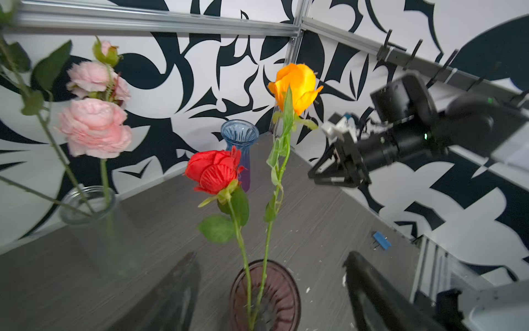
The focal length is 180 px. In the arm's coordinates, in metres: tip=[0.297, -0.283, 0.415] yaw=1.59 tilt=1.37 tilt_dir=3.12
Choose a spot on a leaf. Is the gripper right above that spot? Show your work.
Leaf: at (215, 226)
Going straight down, the gripper lands: below the picture
Gap right in the picture: about -0.050 m
Gap up in the picture: about 0.121 m
Picture right, in the arm's axes = (cos(yaw), sin(yaw)) = (cos(1.59), sin(1.59)) = (-0.019, 1.000)
Picture up, in the arm's axes = (-sin(yaw), cos(yaw)) = (-1.000, -0.019)
Move = gap right * picture right + gap up * picture up = -0.050 * (-0.019, 1.000) + 0.121 * (-1.000, -0.019) = (-0.120, -0.052) m
Target = tip + move = (0.297, -0.283) + (-0.120, -0.052) = (0.177, -0.335) m
Distance to move = sqrt((-0.120)^2 + (-0.052)^2) = 0.131 m
Lined up (within 0.02 m)? 0.131 >= 0.02, so no
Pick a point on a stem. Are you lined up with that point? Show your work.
Stem: at (248, 301)
Going straight down, the gripper lands: below the picture
Gap right in the picture: about 0.012 m
Gap up in the picture: about 0.043 m
Picture right, in the arm's axes = (cos(yaw), sin(yaw)) = (cos(1.59), sin(1.59)) = (-0.019, 1.000)
Picture up, in the arm's axes = (-sin(yaw), cos(yaw)) = (-1.000, -0.019)
Move = gap right * picture right + gap up * picture up = 0.012 * (-0.019, 1.000) + 0.043 * (-1.000, -0.019) = (-0.043, 0.011) m
Target = tip + move = (0.297, -0.283) + (-0.043, 0.011) = (0.254, -0.272) m
Distance to move = sqrt((-0.043)^2 + 0.011^2) = 0.044 m
Lined up (within 0.02 m)? 0.044 >= 0.02, so no
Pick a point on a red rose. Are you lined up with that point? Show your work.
Red rose: at (212, 168)
Going straight down, the gripper lands: below the picture
Gap right in the picture: about -0.062 m
Gap up in the picture: about 0.149 m
Picture right, in the arm's axes = (cos(yaw), sin(yaw)) = (cos(1.59), sin(1.59)) = (-0.019, 1.000)
Picture up, in the arm's axes = (-sin(yaw), cos(yaw)) = (-1.000, -0.019)
Move = gap right * picture right + gap up * picture up = -0.062 * (-0.019, 1.000) + 0.149 * (-1.000, -0.019) = (-0.148, -0.065) m
Target = tip + move = (0.297, -0.283) + (-0.148, -0.065) = (0.149, -0.348) m
Distance to move = sqrt((-0.148)^2 + (-0.065)^2) = 0.162 m
Lined up (within 0.02 m)? 0.162 >= 0.02, so no
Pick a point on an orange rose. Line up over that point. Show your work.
Orange rose: at (294, 75)
Going straight down, the gripper lands: below the picture
Gap right in the picture: about 0.029 m
Gap up in the picture: about 0.221 m
Picture right, in the arm's axes = (cos(yaw), sin(yaw)) = (cos(1.59), sin(1.59)) = (-0.019, 1.000)
Picture up, in the arm's axes = (-sin(yaw), cos(yaw)) = (-1.000, -0.019)
Move = gap right * picture right + gap up * picture up = 0.029 * (-0.019, 1.000) + 0.221 * (-1.000, -0.019) = (-0.222, 0.025) m
Target = tip + move = (0.297, -0.283) + (-0.222, 0.025) = (0.075, -0.258) m
Distance to move = sqrt((-0.222)^2 + 0.025^2) = 0.223 m
Lined up to begin with (within 0.02 m)? 0.223 >= 0.02, so no
